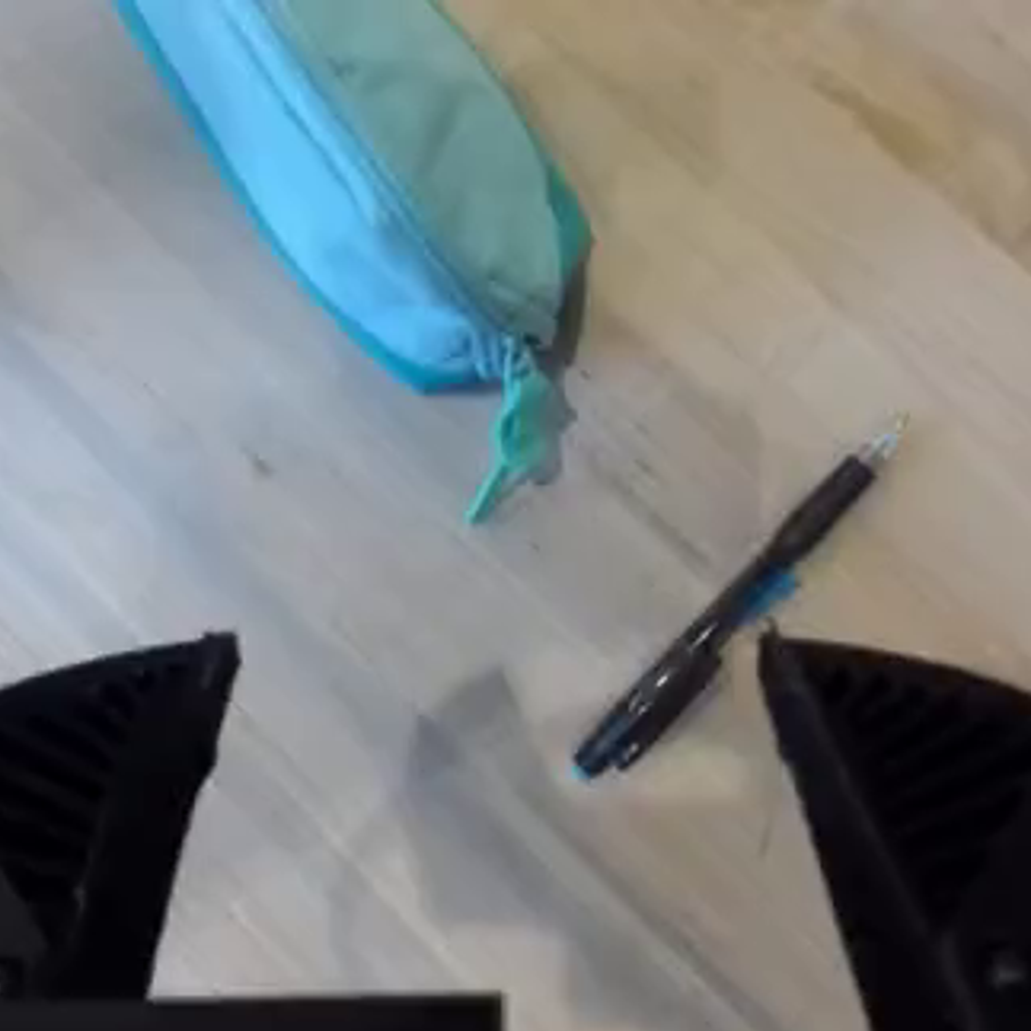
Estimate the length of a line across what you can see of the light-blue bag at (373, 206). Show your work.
Physical span ≈ 8.0 cm
Opposite edges: (292, 265), (513, 107)
Span in the image = √((513 - 292)² + (265 - 107)²) = 272 px
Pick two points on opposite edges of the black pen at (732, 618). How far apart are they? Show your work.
Physical span ≈ 14.5 cm
Opposite edges: (584, 779), (902, 434)
Span in the image = √((902 - 584)² + (779 - 434)²) = 469 px
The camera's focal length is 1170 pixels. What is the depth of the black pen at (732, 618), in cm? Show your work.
Depth = focal length × physical span / span in the image = 1170 × 14.5 / 469 = 36.2 cm
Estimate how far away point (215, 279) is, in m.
0.40
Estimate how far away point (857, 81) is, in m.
0.37
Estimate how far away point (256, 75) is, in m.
0.30
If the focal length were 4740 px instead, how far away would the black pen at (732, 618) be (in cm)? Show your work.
Depth = focal length × physical span / span in the image = 4740 × 14.5 / 469 = 146.5 cm
